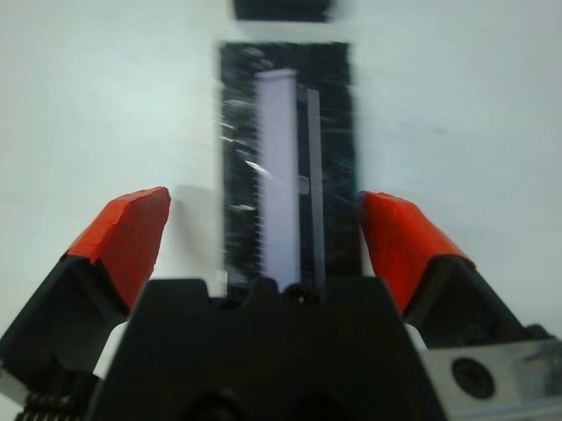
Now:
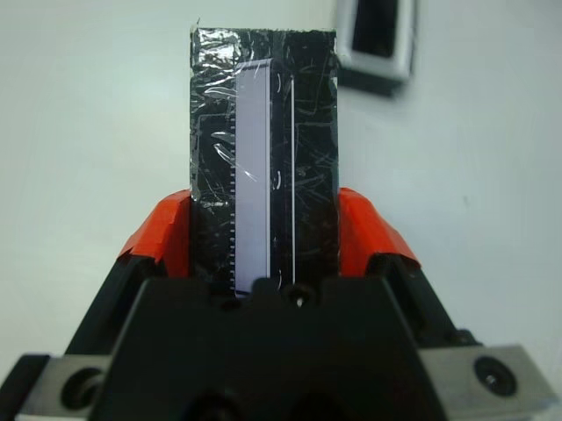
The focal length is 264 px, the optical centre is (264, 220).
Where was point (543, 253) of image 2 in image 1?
[547, 172]
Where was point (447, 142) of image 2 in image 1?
[409, 54]
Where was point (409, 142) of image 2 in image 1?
[360, 66]
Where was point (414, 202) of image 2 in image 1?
[377, 144]
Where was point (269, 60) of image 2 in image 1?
moved
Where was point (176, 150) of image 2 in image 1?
[63, 149]
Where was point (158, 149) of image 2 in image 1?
[41, 153]
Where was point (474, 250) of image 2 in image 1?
[461, 188]
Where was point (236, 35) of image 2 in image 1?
moved
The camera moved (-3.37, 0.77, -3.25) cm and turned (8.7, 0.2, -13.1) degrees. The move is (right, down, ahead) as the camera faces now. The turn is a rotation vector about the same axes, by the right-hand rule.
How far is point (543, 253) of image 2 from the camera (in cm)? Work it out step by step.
Same point in image 1: (547, 172)
Lens distortion: too large to triangulate
Estimated depth: about 16.3 cm
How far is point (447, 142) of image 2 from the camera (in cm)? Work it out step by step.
Same point in image 1: (409, 54)
Lens distortion: small
Corrected for the turn = (409, 54) rotated by (-8.7, -0.2, 13.1) degrees = (425, 139)
Disparity in x = 425 - 447 = -22 px
Pixels from centre = 425 - 264 = 161 px
Depth = (focal length * move right - pixels from centre * move ahead) / disparity = (264 * (-3.37) - 161 * (-3.25)) / (-22) = (-889.68 - (-523.25)) / (-22) = -366.43 / (-22) = 16.7 cm
